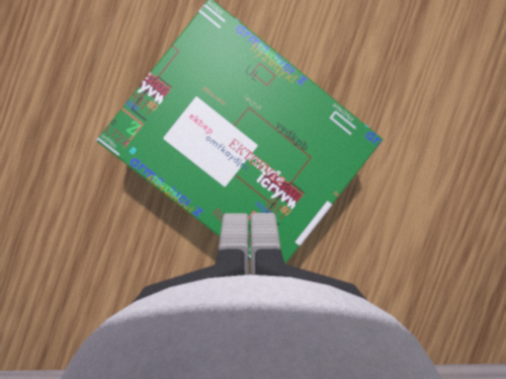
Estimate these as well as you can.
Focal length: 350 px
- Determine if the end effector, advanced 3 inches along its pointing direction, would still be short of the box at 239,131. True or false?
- false
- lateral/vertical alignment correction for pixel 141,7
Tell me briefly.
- The move is 2.3 inches left and 3.3 inches up.
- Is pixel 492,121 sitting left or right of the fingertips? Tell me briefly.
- Pixel 492,121? right.
